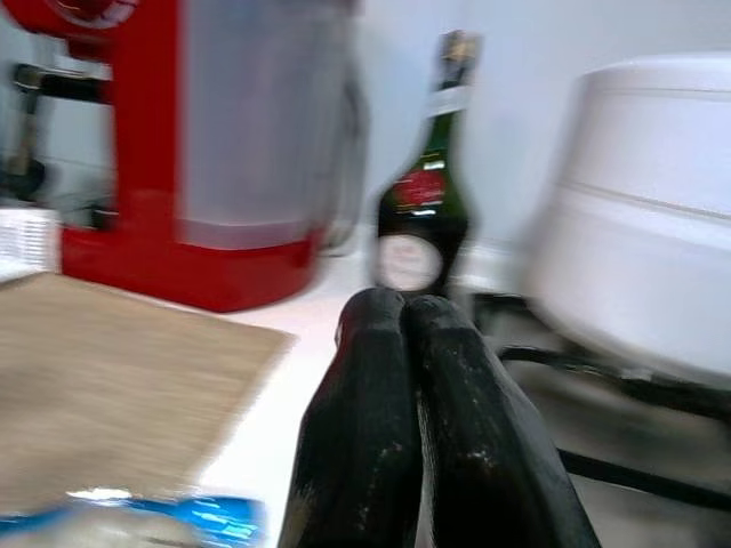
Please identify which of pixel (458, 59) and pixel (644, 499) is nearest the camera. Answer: pixel (644, 499)
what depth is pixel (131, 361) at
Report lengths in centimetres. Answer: 28 cm
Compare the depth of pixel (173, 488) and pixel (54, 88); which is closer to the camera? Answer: pixel (173, 488)
